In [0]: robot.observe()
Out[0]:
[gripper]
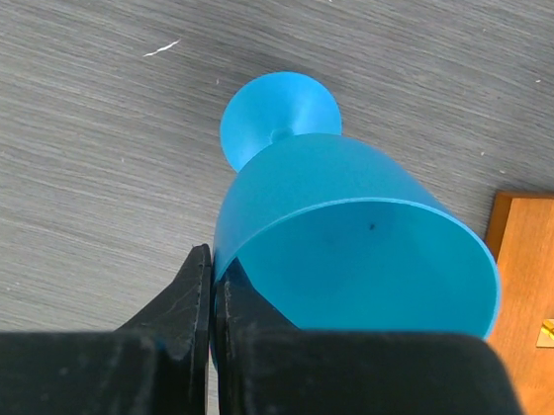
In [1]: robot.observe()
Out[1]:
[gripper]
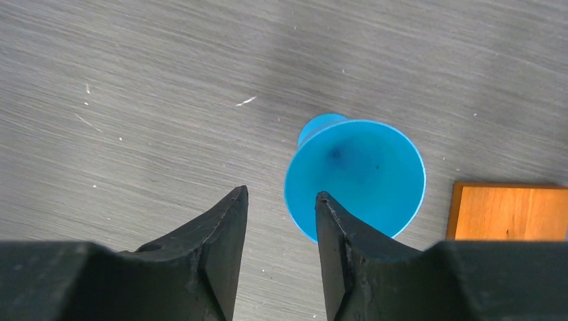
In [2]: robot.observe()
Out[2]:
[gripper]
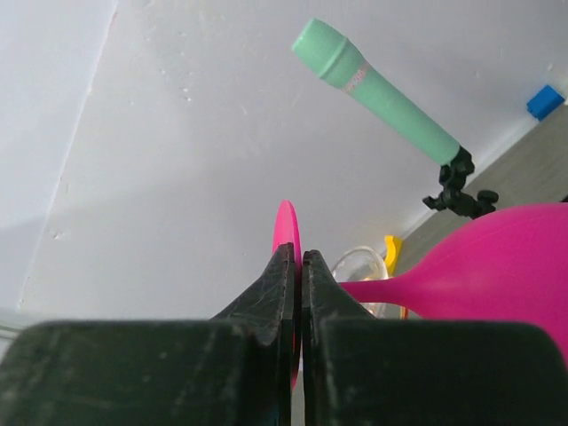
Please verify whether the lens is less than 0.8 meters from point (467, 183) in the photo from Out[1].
yes
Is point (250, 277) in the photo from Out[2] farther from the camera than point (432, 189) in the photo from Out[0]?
yes
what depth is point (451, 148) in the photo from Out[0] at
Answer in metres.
about 0.321 meters
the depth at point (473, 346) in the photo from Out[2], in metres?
about 0.032 meters
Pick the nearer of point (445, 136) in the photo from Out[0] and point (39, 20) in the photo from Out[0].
point (39, 20) in the photo from Out[0]
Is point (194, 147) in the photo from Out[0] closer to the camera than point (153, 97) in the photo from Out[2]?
yes
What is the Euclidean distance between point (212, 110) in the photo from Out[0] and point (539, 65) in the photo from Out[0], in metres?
about 0.224 meters
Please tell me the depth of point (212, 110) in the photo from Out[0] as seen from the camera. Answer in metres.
about 0.289 meters
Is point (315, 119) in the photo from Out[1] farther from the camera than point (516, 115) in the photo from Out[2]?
no
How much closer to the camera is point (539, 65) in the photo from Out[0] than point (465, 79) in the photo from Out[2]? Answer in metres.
0.234 meters
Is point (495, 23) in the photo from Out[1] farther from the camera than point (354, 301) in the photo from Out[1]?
yes
